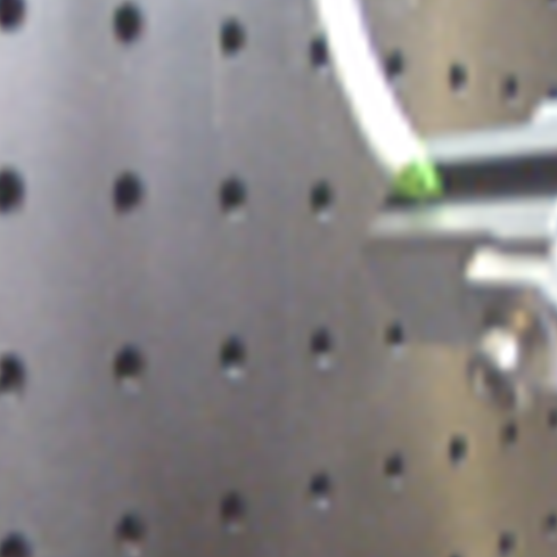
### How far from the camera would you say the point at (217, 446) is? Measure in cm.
18 cm

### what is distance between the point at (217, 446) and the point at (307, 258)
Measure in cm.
4 cm

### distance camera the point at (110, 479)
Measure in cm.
16 cm

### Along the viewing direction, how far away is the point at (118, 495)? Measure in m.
0.16 m

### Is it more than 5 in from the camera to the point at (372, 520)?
yes

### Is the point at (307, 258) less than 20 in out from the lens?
yes

